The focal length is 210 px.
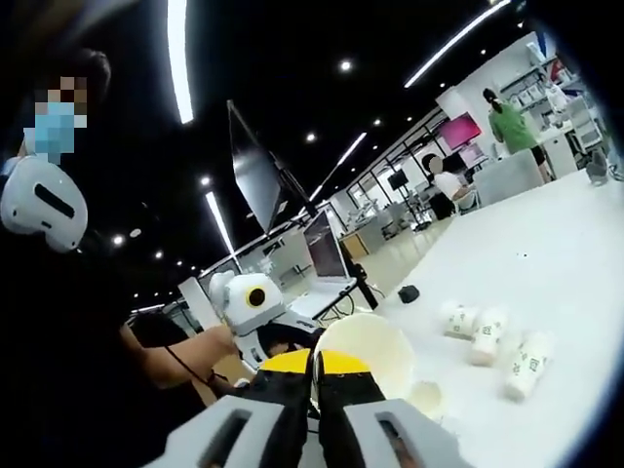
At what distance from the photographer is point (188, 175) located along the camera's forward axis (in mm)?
2297

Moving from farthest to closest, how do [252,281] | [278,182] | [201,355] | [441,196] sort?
1. [441,196]
2. [278,182]
3. [201,355]
4. [252,281]

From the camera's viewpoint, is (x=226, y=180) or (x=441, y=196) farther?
(x=441, y=196)

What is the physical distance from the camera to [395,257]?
3538 millimetres

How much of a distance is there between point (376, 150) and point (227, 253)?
5060mm

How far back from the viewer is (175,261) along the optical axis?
4.242m

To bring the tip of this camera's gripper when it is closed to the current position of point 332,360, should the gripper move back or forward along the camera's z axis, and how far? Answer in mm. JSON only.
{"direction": "back", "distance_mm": 30}

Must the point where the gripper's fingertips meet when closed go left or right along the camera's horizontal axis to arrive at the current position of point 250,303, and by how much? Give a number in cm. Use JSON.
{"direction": "left", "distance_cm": 8.4}

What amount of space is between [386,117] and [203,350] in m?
5.018

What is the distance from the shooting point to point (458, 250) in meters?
0.661

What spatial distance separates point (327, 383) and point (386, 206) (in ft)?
18.040

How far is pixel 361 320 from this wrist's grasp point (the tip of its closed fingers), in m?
0.023

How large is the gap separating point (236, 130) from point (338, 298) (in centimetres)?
64.4

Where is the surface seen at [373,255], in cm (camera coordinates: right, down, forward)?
(143.2, 8.7, 464.7)

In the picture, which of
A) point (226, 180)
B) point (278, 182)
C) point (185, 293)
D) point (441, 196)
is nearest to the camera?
point (278, 182)

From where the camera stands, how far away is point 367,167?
18.191 ft

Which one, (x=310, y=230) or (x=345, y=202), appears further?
(x=345, y=202)

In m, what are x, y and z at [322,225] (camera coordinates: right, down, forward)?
(0.034, -0.089, 0.688)

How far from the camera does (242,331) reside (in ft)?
0.741

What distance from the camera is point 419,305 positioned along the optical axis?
534 millimetres

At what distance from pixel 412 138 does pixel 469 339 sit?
18.811 ft

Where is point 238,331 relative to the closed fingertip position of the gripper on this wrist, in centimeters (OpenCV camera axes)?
(-10.1, 4.2, 9.9)

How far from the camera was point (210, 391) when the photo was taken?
54.9 centimetres

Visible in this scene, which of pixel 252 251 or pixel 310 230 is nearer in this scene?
pixel 310 230

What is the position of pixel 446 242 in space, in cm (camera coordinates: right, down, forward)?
(62.4, -4.6, 81.6)

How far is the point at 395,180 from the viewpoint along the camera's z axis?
13.311 ft

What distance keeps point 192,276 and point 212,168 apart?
3.746m
